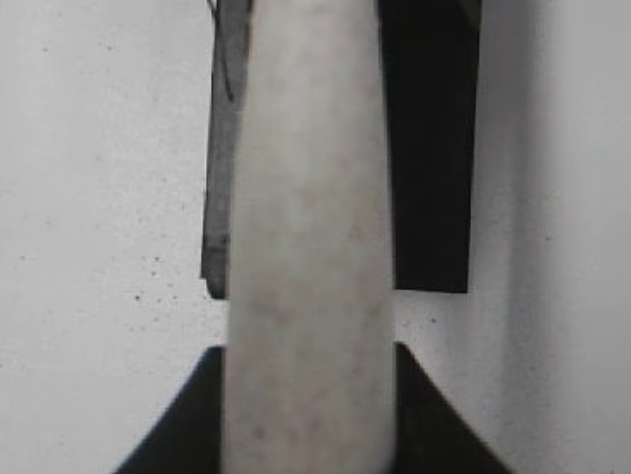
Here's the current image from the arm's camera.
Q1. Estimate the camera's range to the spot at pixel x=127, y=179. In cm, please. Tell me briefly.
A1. Maybe 25.5 cm.

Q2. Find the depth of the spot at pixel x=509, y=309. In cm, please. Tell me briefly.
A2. Approximately 24.0 cm.

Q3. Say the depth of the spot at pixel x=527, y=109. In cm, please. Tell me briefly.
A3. Roughly 24.1 cm from the viewpoint.

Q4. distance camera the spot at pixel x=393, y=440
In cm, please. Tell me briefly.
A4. I'd estimate 9.1 cm.

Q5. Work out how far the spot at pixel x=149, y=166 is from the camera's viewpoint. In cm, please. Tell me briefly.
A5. Approximately 25.4 cm.

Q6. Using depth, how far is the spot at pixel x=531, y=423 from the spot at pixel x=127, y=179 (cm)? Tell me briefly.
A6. Around 13.9 cm.

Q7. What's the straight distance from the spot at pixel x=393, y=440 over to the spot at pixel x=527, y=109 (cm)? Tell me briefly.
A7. My estimate is 17.0 cm.

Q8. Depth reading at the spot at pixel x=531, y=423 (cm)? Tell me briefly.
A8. It's roughly 23.8 cm from the lens.

